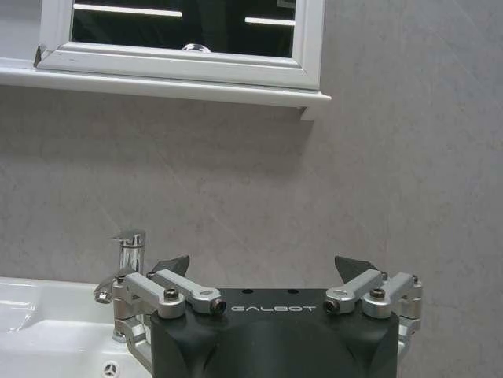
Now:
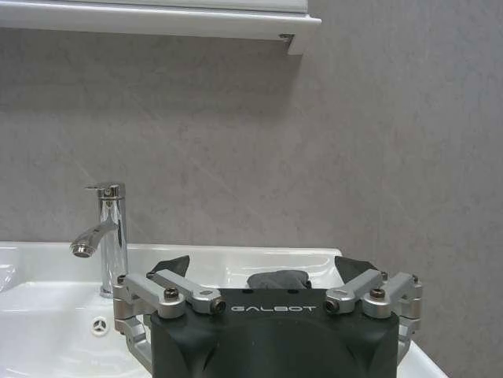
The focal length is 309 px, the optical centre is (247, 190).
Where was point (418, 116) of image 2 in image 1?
[421, 180]
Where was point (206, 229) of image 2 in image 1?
[217, 278]
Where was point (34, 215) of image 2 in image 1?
[58, 255]
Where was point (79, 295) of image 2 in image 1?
[93, 337]
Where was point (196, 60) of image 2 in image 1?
[218, 122]
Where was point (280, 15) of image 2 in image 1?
[295, 91]
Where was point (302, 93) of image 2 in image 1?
[312, 155]
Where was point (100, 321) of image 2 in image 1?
[112, 366]
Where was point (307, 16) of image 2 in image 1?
[319, 92]
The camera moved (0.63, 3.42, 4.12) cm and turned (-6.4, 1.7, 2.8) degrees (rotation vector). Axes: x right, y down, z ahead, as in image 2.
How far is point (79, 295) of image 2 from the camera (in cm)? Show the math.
Same point in image 1: (93, 337)
Lens distortion: small
Without the rotation = (93, 337) rotated by (6.4, -1.7, -2.8) degrees = (95, 306)
Parallax in x = 95 − 79 = 16 px
Pixels from centre = 95 − 247 = -152 px
Depth = (focal length × move right − pixels from centre × move ahead) ÷ parallax = (309 × 0.63 − (-152) × 4.12) ÷ 16 = (194.67 − (-626.24)) ÷ 16 = 820.91 ÷ 16 = 51.3 cm
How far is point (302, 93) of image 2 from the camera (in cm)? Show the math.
Same point in image 1: (312, 155)
Lens distortion: small
Without the rotation = (312, 155) rotated by (6.4, -1.7, -2.8) degrees = (301, 117)
Parallax in y = 117 − 93 = 24 px
Pixels from centre = 117 − 190 = -73 px
Depth = (focal length × move down − pixels from centre × move ahead) ÷ parallax = (309 × 3.42 − (-73) × 4.12) ÷ 24 = (1056.78 − (-300.76)) ÷ 24 = 1357.54 ÷ 24 = 56.6 cm
